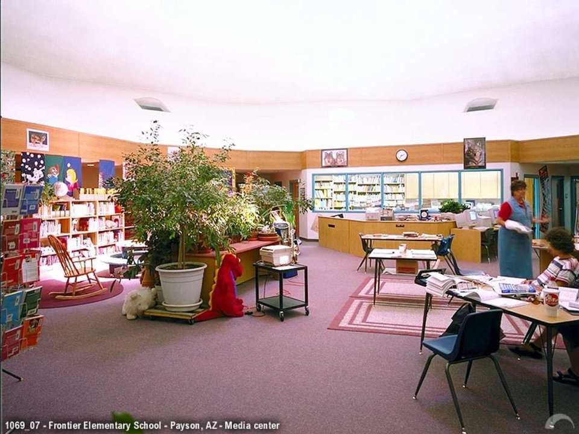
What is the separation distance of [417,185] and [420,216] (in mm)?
3074

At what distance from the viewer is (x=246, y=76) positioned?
11.9m

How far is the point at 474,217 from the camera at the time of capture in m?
10.4

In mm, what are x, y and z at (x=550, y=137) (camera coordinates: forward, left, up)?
(12023, -7307, 2216)

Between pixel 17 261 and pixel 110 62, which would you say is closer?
pixel 17 261

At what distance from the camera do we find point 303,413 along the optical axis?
3.17 meters

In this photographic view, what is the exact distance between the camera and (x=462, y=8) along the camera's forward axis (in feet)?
26.2

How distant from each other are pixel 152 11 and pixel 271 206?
4.26m

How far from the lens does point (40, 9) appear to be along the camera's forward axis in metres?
7.52

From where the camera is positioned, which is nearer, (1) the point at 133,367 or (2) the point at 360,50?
(1) the point at 133,367

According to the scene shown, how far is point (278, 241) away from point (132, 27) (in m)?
5.19

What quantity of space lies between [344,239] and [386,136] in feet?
14.4

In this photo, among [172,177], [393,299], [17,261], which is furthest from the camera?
[393,299]

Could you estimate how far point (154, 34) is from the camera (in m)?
8.98

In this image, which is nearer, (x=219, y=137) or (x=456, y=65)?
(x=456, y=65)

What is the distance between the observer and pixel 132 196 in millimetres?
5422

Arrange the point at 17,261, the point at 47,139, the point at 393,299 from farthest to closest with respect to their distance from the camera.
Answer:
the point at 47,139 → the point at 393,299 → the point at 17,261

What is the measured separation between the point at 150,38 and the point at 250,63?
8.82 ft

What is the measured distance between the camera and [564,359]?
4086 millimetres

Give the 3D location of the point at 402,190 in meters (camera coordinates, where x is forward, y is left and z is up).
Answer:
(13.64, -3.59, 0.83)

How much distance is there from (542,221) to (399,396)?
332cm

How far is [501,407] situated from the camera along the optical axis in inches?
126

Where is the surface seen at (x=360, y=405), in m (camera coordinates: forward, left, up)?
(3.28, -0.54, -1.44)
